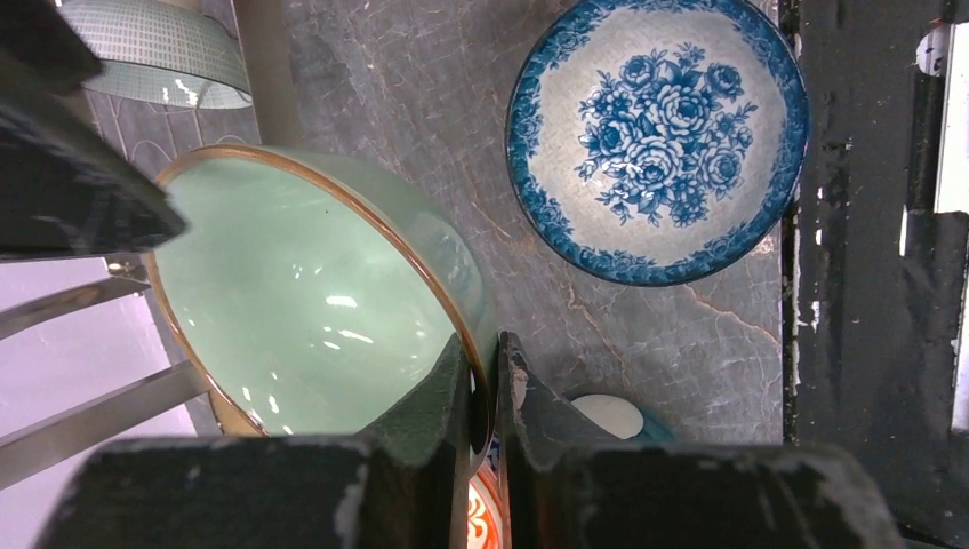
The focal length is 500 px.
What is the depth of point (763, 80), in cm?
18.6
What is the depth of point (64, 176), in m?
0.085
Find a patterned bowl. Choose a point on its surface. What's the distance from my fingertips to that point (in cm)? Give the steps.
Where the fingertips would meet: pixel (485, 338), depth ≈ 14.9 cm
Patterned bowl: pixel (657, 109), depth ≈ 23.1 cm
Forward = object depth - fingertip depth = 23.1 - 14.9 = 8.2 cm
Right of the fingertips ≈ 7.9 cm
Down from the fingertips ≈ -9.7 cm
Total distance = sqrt(forward^2 + right^2 + down^2) = sqrt(8.2^2 + 7.9^2 + (-9.7)^2) = 15.0 cm
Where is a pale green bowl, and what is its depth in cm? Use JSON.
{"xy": [318, 283], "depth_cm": 17.5}
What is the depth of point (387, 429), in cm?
7.6
